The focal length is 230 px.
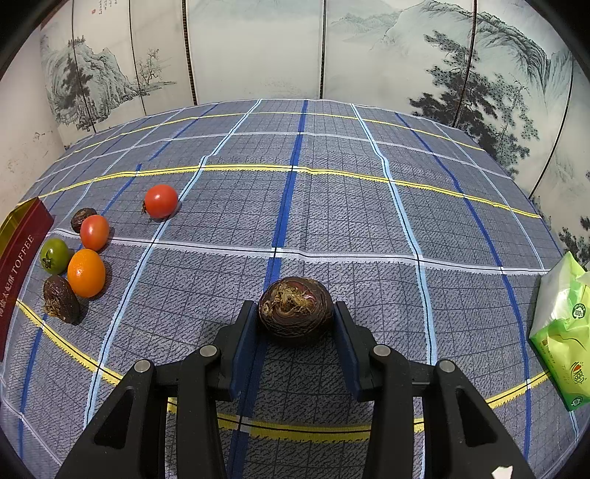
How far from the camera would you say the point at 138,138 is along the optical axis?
339mm

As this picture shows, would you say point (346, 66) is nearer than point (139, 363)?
No

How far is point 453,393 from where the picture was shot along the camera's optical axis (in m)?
0.05

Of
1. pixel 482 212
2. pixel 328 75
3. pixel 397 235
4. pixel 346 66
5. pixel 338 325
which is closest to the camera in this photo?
pixel 338 325

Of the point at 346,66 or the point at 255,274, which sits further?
the point at 346,66

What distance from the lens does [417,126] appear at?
361mm

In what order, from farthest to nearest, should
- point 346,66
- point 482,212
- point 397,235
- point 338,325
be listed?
point 346,66, point 482,212, point 397,235, point 338,325

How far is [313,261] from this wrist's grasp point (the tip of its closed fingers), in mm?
37

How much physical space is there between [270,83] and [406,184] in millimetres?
717

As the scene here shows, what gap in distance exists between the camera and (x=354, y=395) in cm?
6.6

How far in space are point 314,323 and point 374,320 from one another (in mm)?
44

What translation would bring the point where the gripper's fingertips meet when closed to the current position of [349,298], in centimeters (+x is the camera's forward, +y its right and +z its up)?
(0.2, 3.3, 0.7)

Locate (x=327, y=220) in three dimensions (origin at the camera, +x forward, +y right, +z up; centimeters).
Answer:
(17.5, 2.7, 2.3)

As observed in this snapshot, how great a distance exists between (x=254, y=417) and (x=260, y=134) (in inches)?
12.44

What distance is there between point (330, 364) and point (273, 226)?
0.348 ft

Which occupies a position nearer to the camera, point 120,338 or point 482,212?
point 120,338

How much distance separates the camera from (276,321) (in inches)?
4.01

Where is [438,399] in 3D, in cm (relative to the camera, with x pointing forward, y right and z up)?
(5.1, 4.8, -4.9)

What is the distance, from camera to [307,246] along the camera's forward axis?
0.516ft

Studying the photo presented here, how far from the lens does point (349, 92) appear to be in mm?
635

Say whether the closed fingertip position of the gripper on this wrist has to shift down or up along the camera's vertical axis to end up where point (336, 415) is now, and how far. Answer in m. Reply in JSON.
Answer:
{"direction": "down", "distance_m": 0.045}

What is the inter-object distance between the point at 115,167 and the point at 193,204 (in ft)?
0.73

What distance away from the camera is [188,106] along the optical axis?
2.404 ft

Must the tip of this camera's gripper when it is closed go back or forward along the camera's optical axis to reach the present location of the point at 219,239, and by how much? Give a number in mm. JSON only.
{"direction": "forward", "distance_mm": 33}

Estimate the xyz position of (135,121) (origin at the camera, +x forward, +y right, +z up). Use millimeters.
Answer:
(449, -447, 367)

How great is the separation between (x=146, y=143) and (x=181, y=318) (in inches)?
13.77

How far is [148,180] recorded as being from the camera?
8.81 inches
